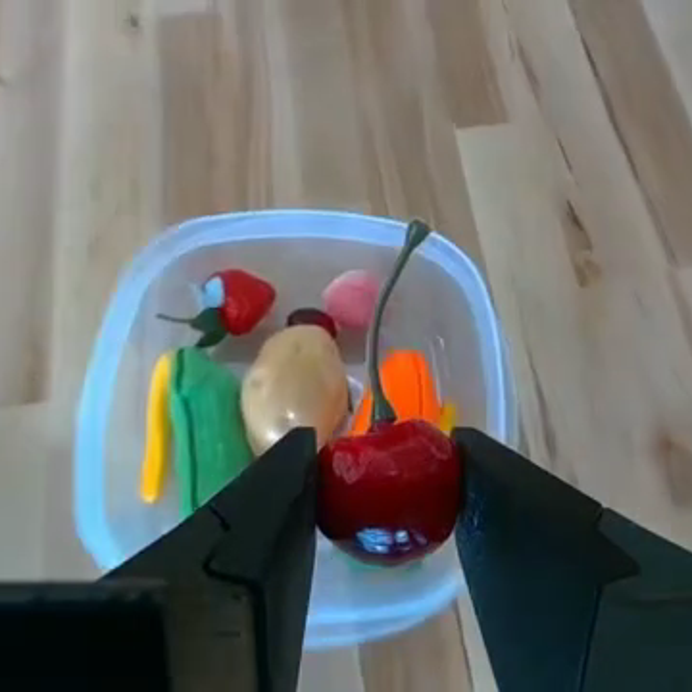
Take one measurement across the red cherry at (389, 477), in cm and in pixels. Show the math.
True size ≈ 2.2 cm
Edges: (389, 423), (389, 564)
Size in pixels = 564 - 423 = 141 px
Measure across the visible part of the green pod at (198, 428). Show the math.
True size ≈ 3.1 cm
Edges: (172, 433), (241, 421)
Size in pixels = sqrt((241 - 172)^2 + (433 - 421)^2) = 70 px
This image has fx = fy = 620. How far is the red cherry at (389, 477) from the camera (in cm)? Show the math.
Distance from the camera = focal length * true size / size in pixels = 620 * 2.2 / 141 = 9.7 cm
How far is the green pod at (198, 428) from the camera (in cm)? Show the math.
Distance from the camera = focal length * true size / size in pixels = 620 * 3.1 / 70 = 27.5 cm
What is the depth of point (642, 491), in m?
0.29
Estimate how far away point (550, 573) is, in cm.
6.9
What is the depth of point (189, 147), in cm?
35.9
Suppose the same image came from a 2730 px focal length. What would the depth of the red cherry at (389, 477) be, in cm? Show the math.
Distance from the camera = focal length * true size / size in pixels = 2730 * 2.2 / 141 = 42.6 cm
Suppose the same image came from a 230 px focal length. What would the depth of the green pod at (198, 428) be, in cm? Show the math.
Distance from the camera = focal length * true size / size in pixels = 230 * 3.1 / 70 = 10.2 cm
